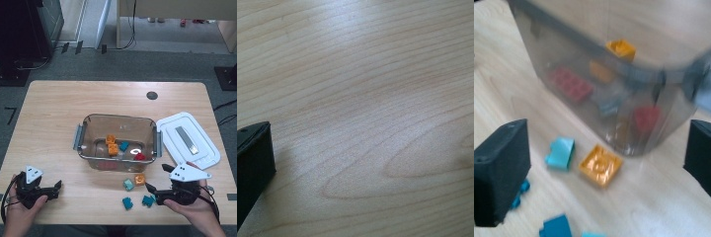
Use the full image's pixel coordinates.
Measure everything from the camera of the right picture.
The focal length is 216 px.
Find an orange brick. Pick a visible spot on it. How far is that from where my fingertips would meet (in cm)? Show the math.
Where the fingertips would meet: pixel (606, 131), depth ≈ 11.2 cm
Orange brick: pixel (602, 165), depth ≈ 21.0 cm
Ahead = object depth - fingertip depth = 21.0 - 11.2 = 9.8 cm
Right of the fingertips ≈ 0.3 cm
Down from the fingertips ≈ 4.0 cm
Straight-line distance = √(ahead² + right² + down²) = √(9.8² + 0.3² + 4.0²) = 10.6 cm
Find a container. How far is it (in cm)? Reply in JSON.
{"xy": [657, 78], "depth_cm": 11.1}
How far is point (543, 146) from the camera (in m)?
0.237
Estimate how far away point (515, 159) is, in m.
0.082
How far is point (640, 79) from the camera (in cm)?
11.1
